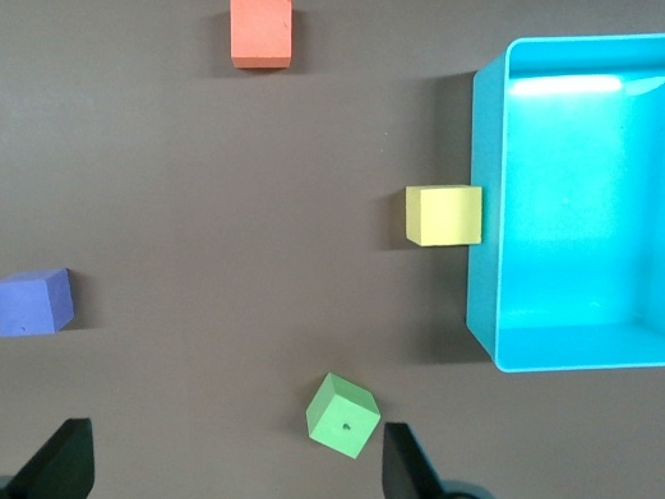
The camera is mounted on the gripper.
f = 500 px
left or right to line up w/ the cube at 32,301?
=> left
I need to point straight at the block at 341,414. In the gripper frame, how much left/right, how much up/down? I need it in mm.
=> right by 89mm, then down by 165mm
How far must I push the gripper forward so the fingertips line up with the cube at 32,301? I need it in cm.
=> about 36.4cm
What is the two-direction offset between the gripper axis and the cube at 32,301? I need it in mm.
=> left by 245mm, then down by 34mm
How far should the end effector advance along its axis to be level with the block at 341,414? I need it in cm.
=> about 37.2cm
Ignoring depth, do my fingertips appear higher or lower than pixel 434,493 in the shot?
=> higher
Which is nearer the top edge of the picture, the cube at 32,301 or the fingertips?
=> the cube at 32,301
